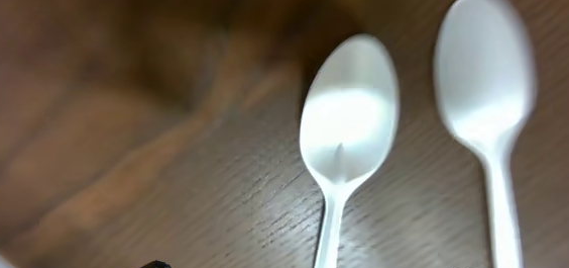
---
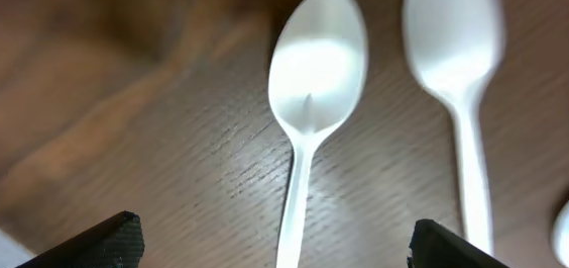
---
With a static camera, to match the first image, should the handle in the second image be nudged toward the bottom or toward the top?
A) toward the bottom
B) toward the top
A
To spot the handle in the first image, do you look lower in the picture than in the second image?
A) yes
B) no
A
